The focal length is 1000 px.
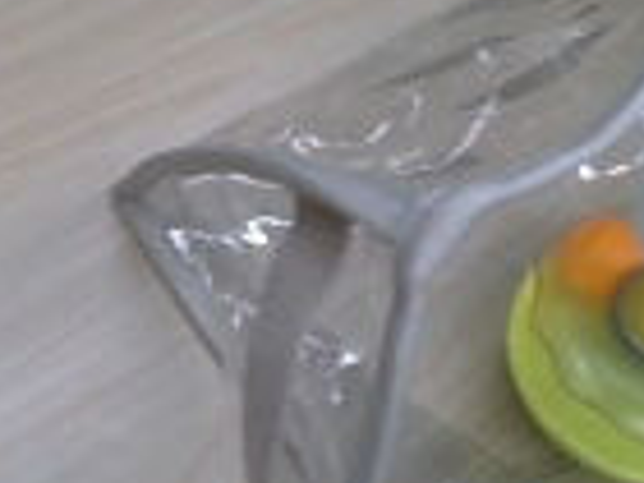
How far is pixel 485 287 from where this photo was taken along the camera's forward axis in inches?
14.08

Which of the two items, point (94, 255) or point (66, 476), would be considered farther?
point (94, 255)

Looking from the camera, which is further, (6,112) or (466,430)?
(6,112)

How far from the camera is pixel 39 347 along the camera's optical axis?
326 mm

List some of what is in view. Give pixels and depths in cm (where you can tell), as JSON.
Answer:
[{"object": "dish", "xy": [618, 411], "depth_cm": 30.2}, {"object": "pouch", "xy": [370, 351]}, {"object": "orange ball", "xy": [600, 259], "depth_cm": 31.8}]

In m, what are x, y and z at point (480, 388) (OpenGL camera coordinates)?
(0.052, -0.050, -0.340)

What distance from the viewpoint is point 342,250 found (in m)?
0.204

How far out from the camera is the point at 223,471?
0.317 metres

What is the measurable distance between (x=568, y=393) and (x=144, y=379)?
0.437ft

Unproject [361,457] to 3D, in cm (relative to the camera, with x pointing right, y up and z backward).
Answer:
(0.6, -3.7, -17.1)

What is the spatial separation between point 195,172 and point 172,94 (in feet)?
0.143

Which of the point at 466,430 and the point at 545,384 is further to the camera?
the point at 466,430

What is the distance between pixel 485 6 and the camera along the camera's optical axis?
415 mm

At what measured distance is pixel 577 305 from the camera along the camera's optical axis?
31.4cm

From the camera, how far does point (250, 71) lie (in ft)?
1.271

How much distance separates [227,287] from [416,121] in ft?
0.325

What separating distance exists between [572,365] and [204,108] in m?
0.163

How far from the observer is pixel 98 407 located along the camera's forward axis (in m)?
0.320
